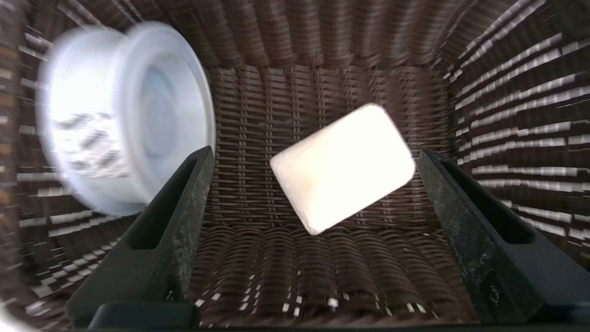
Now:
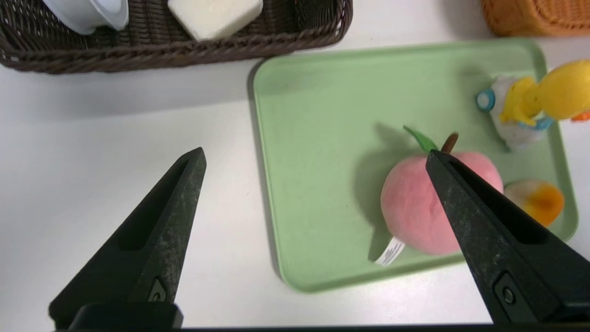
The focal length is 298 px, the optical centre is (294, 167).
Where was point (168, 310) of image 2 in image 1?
on the gripper
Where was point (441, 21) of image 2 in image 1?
out of view
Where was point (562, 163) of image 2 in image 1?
out of view
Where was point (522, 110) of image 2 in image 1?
out of view
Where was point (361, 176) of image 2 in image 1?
out of view
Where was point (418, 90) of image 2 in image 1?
out of view
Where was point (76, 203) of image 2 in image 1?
out of view
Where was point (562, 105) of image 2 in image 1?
out of view
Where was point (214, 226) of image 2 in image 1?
out of view
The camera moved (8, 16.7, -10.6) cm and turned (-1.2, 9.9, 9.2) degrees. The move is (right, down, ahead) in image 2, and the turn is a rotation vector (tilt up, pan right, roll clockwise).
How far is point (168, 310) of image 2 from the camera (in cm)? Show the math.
Match in image 1: it moves with the camera, so can't triangulate
Estimated depth ≈ 6.0 cm
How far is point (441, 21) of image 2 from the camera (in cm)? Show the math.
Match in image 1: out of view, so can't triangulate
Estimated depth ≈ 39.3 cm
